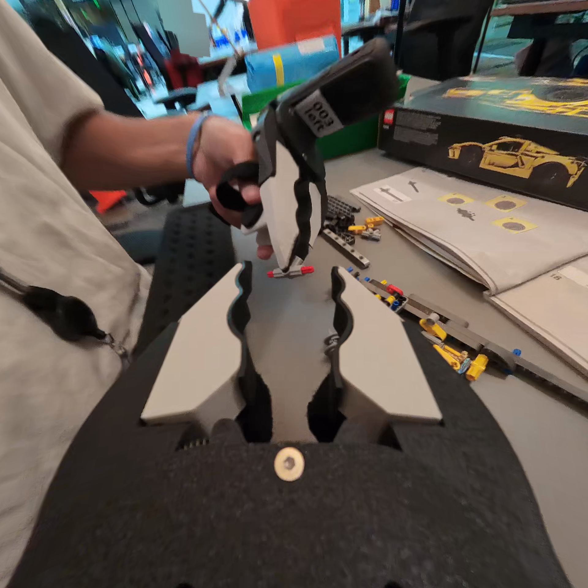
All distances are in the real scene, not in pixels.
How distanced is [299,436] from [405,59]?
180.0 centimetres

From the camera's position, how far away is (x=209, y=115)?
25.3cm

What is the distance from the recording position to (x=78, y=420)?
16.6 centimetres

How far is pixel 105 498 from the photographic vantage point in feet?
0.158

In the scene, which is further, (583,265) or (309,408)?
(583,265)

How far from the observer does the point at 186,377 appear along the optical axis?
7.2cm

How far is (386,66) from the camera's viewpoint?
0.176m

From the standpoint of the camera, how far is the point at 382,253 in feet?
0.982

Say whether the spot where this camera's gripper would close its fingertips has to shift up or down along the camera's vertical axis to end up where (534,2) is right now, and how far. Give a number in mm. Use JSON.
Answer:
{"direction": "up", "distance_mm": 1584}

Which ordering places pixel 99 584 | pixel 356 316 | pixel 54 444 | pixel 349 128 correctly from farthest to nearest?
pixel 349 128
pixel 54 444
pixel 356 316
pixel 99 584

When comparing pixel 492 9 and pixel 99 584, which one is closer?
pixel 99 584

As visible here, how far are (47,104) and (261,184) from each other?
0.886 ft

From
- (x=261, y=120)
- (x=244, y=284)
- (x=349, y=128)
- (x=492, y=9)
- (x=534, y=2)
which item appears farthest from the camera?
(x=492, y=9)

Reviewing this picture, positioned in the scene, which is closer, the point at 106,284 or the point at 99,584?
the point at 99,584

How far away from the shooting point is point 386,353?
0.079 meters

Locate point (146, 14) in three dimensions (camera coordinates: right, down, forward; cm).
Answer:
(-236.7, -448.1, 396.0)

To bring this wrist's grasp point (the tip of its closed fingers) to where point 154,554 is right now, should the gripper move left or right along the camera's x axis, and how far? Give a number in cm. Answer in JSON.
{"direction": "left", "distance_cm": 2.1}

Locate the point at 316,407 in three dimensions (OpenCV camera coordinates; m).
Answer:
(0.018, 0.089, 0.193)

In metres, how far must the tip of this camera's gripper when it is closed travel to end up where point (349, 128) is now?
0.443

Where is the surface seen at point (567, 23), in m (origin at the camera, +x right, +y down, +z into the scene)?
(1.424, -1.408, 1.285)

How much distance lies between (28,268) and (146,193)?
125.5cm

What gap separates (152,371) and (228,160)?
218 mm

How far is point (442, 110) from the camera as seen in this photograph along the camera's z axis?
358 mm

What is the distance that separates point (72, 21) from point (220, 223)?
6.287m

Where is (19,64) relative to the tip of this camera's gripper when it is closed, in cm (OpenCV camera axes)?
(-25.9, -20.2, 8.1)

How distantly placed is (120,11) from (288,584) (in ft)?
22.647

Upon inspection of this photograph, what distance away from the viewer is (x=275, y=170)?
17.4 centimetres
